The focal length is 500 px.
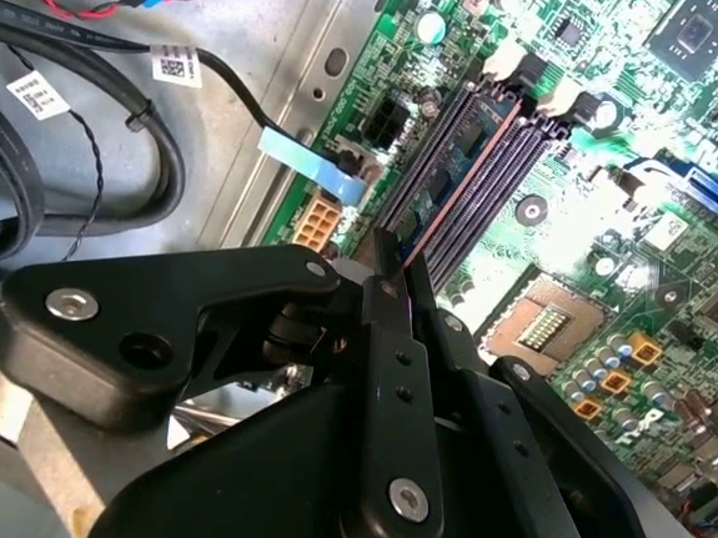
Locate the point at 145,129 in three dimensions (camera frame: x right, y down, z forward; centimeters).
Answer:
(-7.5, -4.9, 17.6)

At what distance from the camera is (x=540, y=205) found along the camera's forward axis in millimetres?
179

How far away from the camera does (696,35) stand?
0.501 ft

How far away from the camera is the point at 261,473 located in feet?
0.213

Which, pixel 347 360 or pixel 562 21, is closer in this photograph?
pixel 347 360

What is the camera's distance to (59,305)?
0.225 feet

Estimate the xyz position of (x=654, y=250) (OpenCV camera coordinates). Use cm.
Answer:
(11.6, -0.7, 18.9)

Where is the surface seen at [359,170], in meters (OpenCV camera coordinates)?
(0.000, -0.032, 0.159)

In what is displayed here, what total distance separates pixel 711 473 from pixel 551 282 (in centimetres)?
14.5

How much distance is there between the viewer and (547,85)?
15.0 centimetres

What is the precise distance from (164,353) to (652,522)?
86 millimetres

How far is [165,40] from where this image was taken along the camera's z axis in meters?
0.161

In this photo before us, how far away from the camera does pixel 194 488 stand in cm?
5.9

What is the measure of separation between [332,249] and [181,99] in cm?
7.3

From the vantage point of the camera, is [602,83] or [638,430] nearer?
[602,83]

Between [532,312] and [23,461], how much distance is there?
175mm

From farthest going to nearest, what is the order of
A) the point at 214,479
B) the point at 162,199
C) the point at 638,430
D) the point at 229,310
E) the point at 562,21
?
the point at 638,430, the point at 162,199, the point at 562,21, the point at 229,310, the point at 214,479

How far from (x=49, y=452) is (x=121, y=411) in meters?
0.011

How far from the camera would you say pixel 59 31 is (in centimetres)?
13.8

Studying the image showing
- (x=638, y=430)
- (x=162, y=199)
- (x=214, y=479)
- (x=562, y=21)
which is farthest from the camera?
(x=638, y=430)

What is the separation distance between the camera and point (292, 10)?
16.0cm

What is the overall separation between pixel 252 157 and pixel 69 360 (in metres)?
0.130

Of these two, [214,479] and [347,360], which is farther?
[347,360]
